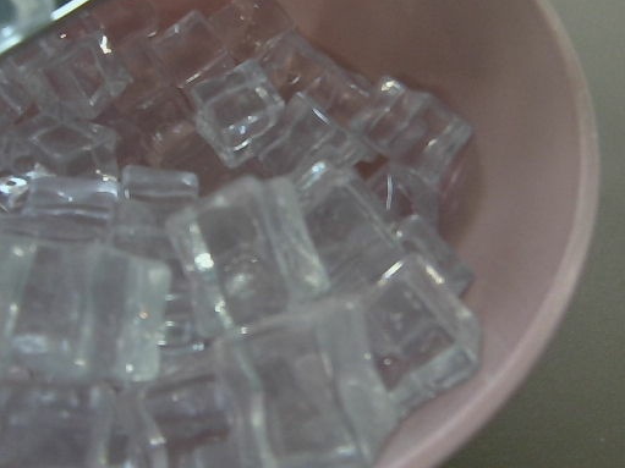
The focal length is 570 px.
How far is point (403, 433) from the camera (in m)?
0.102
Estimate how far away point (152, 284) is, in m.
0.124
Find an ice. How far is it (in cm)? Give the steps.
Pixel: (237, 104)
Endpoints: (202, 135), (272, 88)
Apparent size = sqrt((272 - 202)^2 + (135 - 88)^2) = 84 px
Real size ≈ 3.0 cm
Distance from the camera = focal length * real size / apparent size = 570 * 3.0 / 84 = 20.4 cm
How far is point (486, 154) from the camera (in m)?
0.165
